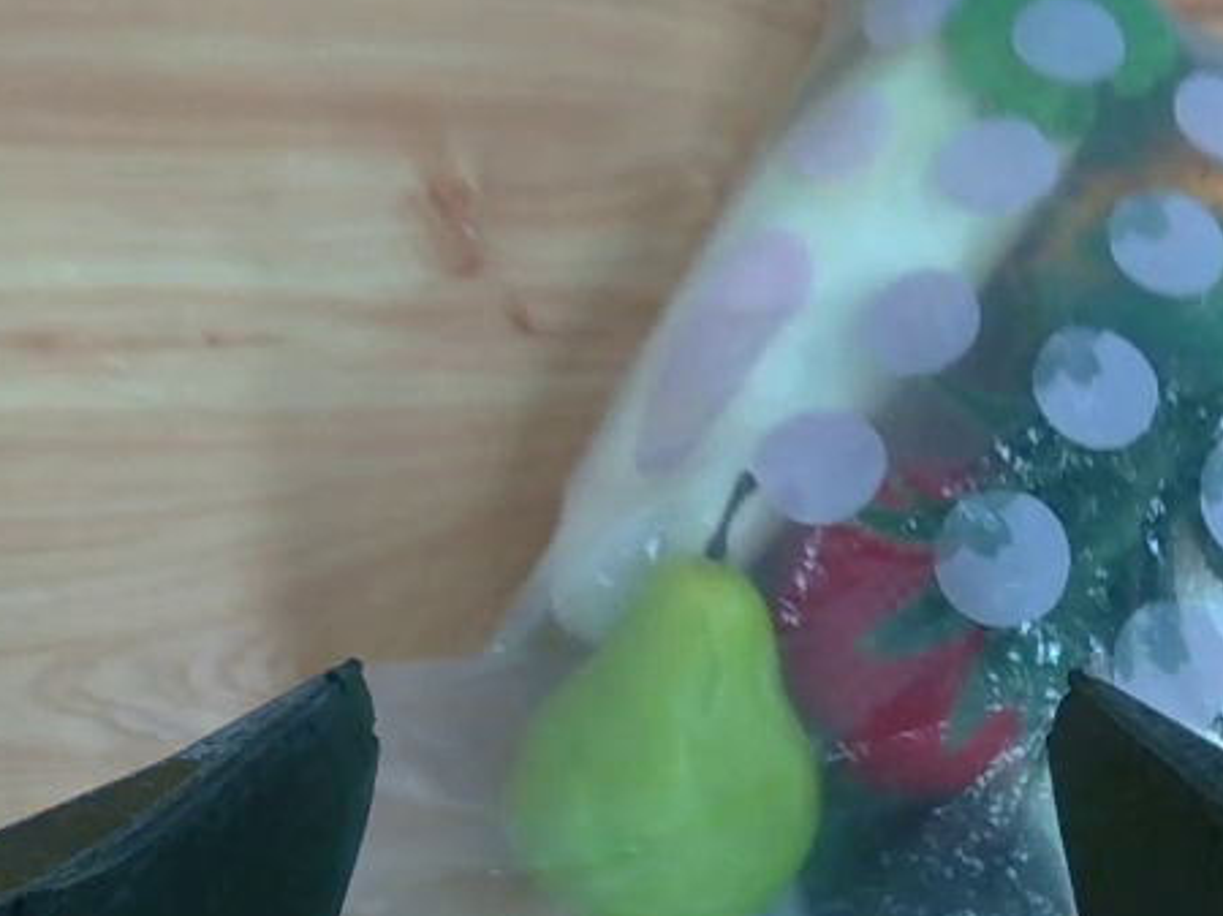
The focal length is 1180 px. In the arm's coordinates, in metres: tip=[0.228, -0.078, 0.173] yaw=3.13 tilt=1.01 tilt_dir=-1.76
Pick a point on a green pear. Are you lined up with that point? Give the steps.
Green pear: at (664, 789)
Going straight down, the gripper lands at: (579, 681)
Gap right in the image: about 0.015 m
Gap up in the image: about -0.021 m
Image right, in the arm's axes = (cos(yaw), sin(yaw)) = (cos(3.13), sin(3.13)) = (-1.000, 0.012)
Image up, in the arm's axes = (-sin(yaw), cos(yaw)) = (-0.012, -1.000)
Move = gap right * image right + gap up * image up = 0.015 * (-1.000, 0.012) + (-0.021) * (-0.012, -1.000) = (-0.015, 0.021) m
Goal = tip + move = (0.228, -0.078) + (-0.015, 0.021) = (0.213, -0.057) m
Distance to move = sqrt((-0.015)^2 + 0.021^2) = 0.026 m
Lined up (within 0.02 m)? 0.026 >= 0.02, so no
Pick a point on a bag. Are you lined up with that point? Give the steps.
Bag: at (1080, 360)
Going straight down, the gripper lands at: (579, 681)
Gap right in the image: about 0.094 m
Gap up in the image: about 0.066 m
Image right, in the arm's axes = (cos(yaw), sin(yaw)) = (cos(3.13), sin(3.13)) = (-1.000, 0.012)
Image up, in the arm's axes = (-sin(yaw), cos(yaw)) = (-0.012, -1.000)
Move = gap right * image right + gap up * image up = 0.094 * (-1.000, 0.012) + 0.066 * (-0.012, -1.000) = (-0.095, -0.065) m
Goal = tip + move = (0.228, -0.078) + (-0.095, -0.065) = (0.133, -0.143) m
Distance to move = sqrt((-0.095)^2 + (-0.065)^2) = 0.115 m
Lined up (within 0.02 m)? 0.115 >= 0.02, so no
